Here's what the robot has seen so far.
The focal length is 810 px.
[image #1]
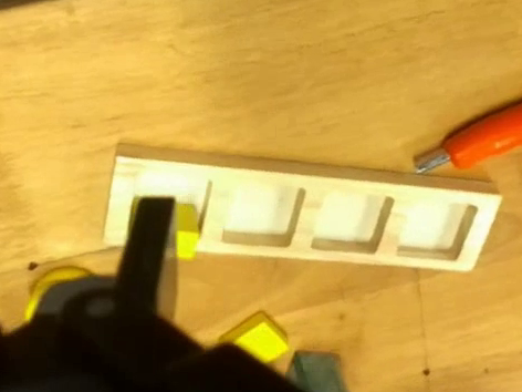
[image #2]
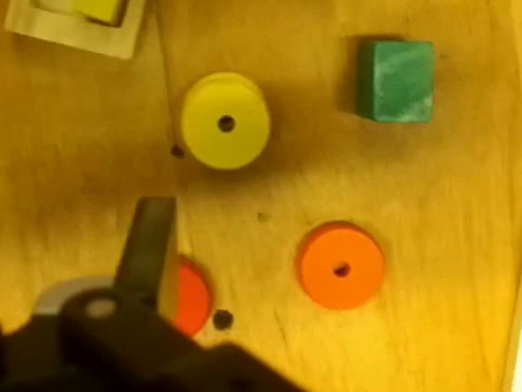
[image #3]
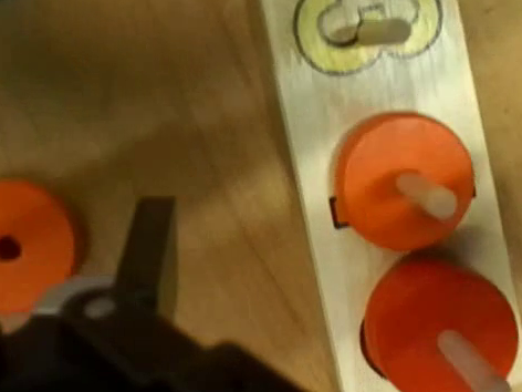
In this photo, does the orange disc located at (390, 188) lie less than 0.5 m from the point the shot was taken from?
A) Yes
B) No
A

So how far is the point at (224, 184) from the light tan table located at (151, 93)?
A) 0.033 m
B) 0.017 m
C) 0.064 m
A

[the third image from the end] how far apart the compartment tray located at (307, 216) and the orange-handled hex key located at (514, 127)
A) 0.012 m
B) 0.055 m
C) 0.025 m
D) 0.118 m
D

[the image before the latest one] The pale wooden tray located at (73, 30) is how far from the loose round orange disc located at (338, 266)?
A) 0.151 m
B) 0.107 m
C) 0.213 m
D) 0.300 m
A

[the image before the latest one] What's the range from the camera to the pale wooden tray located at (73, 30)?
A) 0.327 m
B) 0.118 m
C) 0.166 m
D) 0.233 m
A

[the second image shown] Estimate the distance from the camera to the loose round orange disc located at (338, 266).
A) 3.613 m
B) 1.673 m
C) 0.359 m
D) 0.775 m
C

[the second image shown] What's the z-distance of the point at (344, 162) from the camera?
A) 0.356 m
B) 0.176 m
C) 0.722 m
A

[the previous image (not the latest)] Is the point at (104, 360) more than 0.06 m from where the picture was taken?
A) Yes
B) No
A

